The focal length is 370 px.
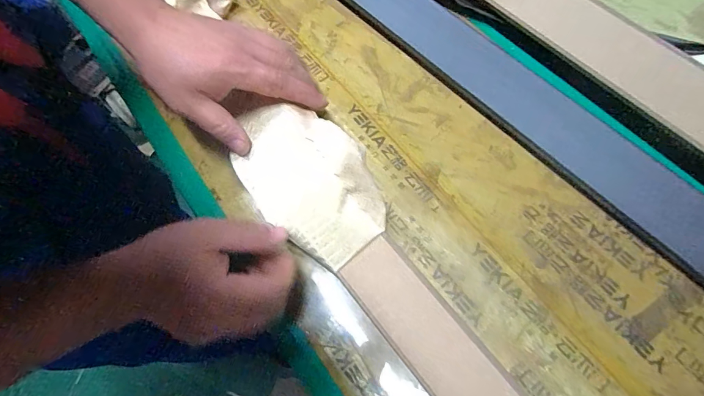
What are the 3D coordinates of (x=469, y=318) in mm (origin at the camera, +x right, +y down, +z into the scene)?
(104, 107, 330)

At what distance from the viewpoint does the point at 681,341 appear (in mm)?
315

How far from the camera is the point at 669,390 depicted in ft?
1.00

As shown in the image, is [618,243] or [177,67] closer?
[177,67]

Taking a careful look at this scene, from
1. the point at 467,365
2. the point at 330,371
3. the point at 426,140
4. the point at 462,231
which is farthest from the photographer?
the point at 426,140

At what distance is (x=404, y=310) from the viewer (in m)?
0.32

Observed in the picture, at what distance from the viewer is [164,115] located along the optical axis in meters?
0.43

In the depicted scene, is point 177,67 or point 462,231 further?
point 462,231

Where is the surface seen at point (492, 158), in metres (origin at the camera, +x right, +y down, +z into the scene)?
(0.147, -0.041, 0.387)

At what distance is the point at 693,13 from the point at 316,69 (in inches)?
18.30

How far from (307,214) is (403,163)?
125 millimetres

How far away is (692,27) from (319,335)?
567mm

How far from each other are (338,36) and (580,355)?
421 mm

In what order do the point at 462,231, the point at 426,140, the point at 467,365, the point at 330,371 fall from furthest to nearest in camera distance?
the point at 426,140 → the point at 462,231 → the point at 330,371 → the point at 467,365

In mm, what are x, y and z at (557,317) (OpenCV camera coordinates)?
(181, 105, 326)

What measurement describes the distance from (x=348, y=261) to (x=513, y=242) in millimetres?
159

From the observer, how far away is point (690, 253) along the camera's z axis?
317mm

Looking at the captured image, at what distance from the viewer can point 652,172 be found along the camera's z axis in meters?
0.33

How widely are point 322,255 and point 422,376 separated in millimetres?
129

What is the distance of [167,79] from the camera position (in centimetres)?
30.5

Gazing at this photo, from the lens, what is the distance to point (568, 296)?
33.3 cm

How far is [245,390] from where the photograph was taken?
1060mm

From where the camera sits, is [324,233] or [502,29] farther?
[502,29]
